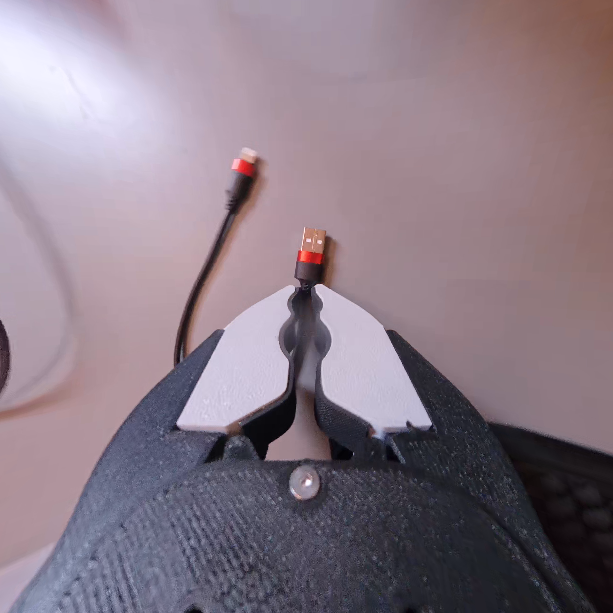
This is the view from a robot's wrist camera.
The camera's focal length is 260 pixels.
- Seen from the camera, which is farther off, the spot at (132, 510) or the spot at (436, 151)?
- The spot at (436, 151) is farther.
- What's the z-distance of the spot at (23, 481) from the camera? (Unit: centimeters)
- I'd say 16.2 cm.
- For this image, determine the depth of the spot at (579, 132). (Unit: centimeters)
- It's 13.5 cm away.
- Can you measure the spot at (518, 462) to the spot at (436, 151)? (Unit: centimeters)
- Close to 17.1 cm.
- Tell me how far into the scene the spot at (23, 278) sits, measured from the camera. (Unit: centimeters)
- Around 14.7 cm.
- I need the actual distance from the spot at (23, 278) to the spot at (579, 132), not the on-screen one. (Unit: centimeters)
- Around 31.5 cm.
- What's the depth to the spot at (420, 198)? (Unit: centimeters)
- Around 14.0 cm.
